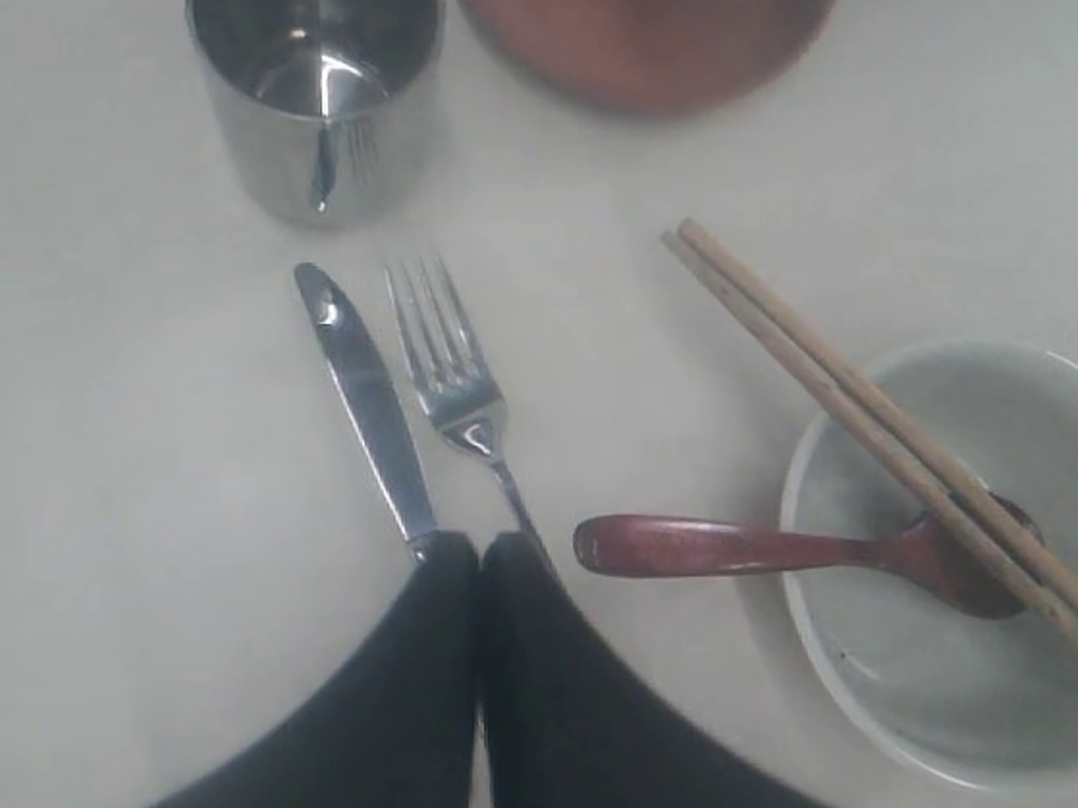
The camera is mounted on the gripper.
1. How long do you think the knife is? Answer in centimeters. Round it. Spell it out.
ten centimetres
2. what depth is the knife at
Answer in centimeters. Round it. Spell it out.
thirty-two centimetres
